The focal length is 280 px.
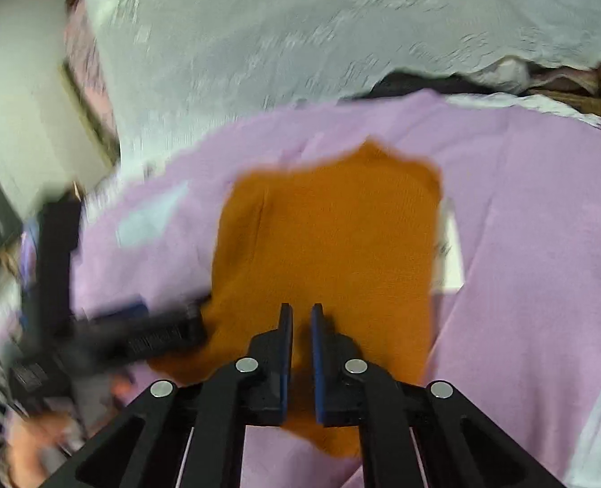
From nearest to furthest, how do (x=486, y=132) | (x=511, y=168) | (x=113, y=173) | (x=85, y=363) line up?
(x=85, y=363) < (x=511, y=168) < (x=486, y=132) < (x=113, y=173)

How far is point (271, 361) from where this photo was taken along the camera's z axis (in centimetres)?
8.4

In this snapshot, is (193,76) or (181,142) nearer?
(193,76)

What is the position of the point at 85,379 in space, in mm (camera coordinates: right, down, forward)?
(-106, 67, 93)

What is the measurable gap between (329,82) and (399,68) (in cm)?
14.8

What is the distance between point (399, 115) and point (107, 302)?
1.421 ft

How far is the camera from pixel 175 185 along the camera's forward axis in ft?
1.469

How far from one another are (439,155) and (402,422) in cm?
26.5

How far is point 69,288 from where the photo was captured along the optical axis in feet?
0.336

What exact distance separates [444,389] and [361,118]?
0.354m

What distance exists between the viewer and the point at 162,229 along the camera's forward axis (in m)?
0.337

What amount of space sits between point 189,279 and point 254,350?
158 millimetres

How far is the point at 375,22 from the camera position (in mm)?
363

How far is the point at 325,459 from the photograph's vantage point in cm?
10.8

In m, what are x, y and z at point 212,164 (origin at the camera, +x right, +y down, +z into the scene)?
(-0.157, -0.141, 0.460)

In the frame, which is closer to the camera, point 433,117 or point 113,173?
point 433,117

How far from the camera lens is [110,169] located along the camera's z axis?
130.0 cm

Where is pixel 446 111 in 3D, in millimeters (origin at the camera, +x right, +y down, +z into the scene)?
(188, -171, 292)

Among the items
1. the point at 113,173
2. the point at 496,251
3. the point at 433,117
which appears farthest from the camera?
the point at 113,173

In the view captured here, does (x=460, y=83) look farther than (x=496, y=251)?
Yes

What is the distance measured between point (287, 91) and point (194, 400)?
610mm

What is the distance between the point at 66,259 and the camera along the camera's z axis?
10.3 cm

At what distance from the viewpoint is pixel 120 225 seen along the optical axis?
1.425ft
